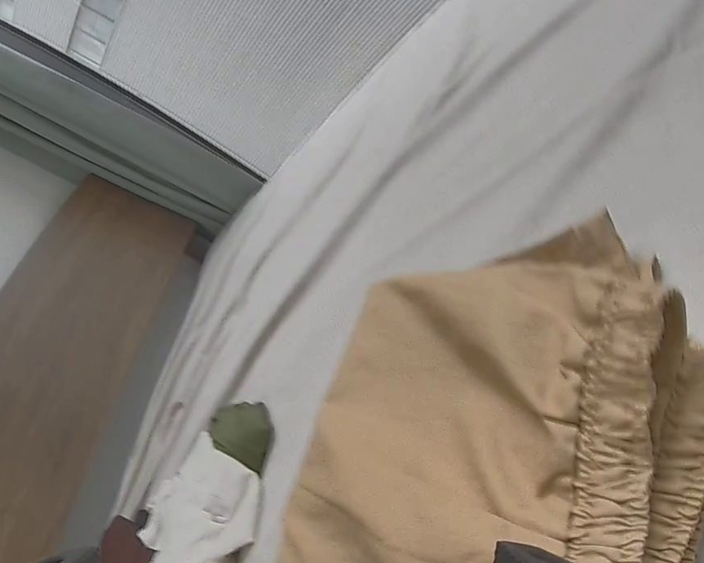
Query: Find the depth of the point at 604,54. (Unit: inches) Leave out the unit.
Result: 12.2
Query: Where along the depth axis is the point at 449,327, counting from the camera, in inches? Leave out the unit.
Result: 9.6
Query: What's the distance to the point at 627,263 from the camera position, in inches? Leave out the unit.
Result: 7.8
Query: How far is the point at 11,507 located from the point at 627,263, in inches? Leave out the unit.
Result: 42.0
Query: Which is closest to the camera between the point at 11,507 and the point at 252,550?
Result: point at 252,550
Query: I'm trying to tell which is farther from the camera, the point at 334,76 or the point at 596,179.
Result: point at 334,76
Query: Can you estimate how far the point at 449,327 is from the point at 334,76, in inches? Leave out the unit.
Result: 39.2
